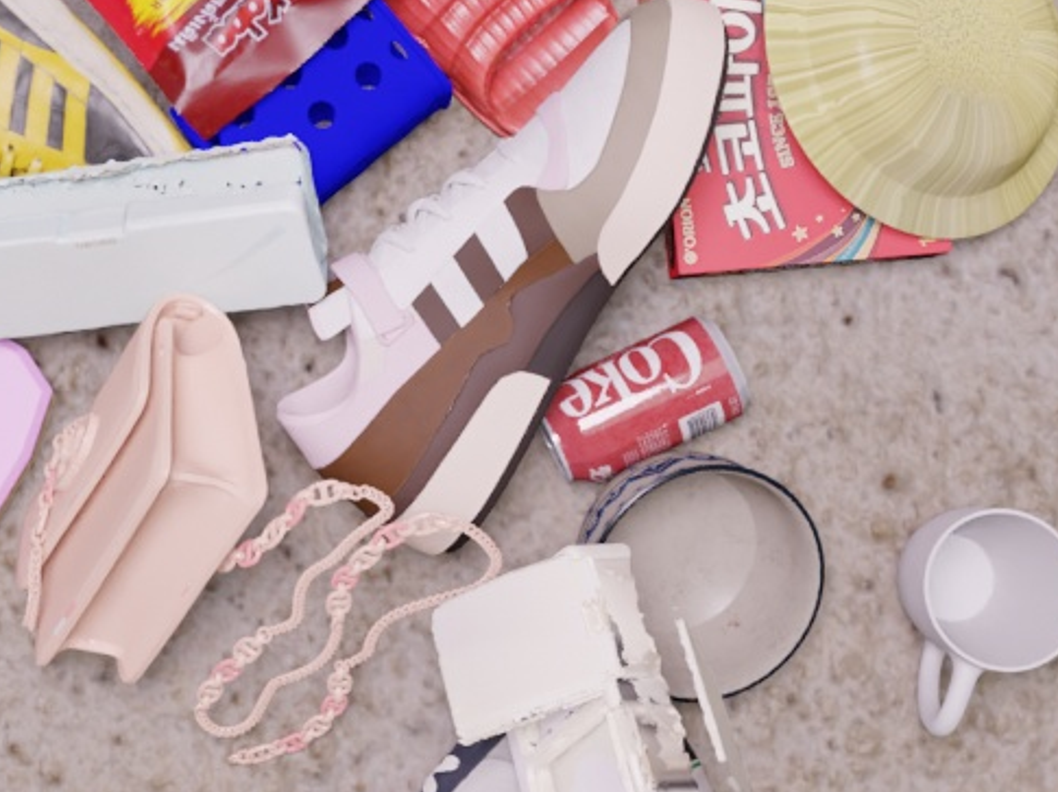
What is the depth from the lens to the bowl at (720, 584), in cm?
95.1
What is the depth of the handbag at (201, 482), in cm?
94.8
